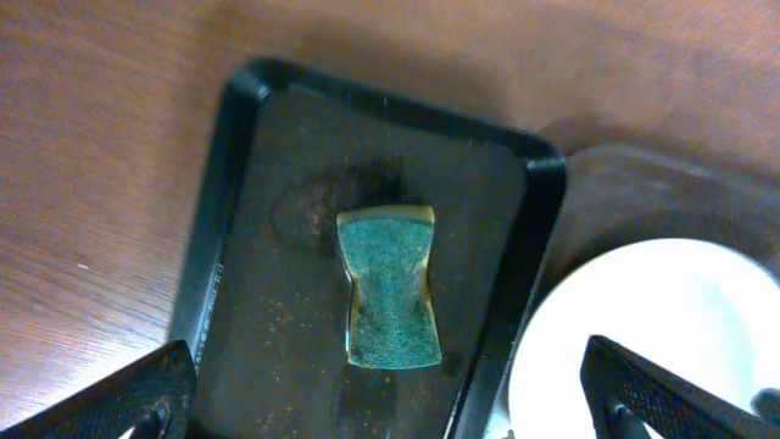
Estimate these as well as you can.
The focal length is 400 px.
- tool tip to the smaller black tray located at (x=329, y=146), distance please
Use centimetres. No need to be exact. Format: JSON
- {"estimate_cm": 17}
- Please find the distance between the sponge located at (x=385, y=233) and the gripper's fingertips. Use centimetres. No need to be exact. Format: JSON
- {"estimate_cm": 13}
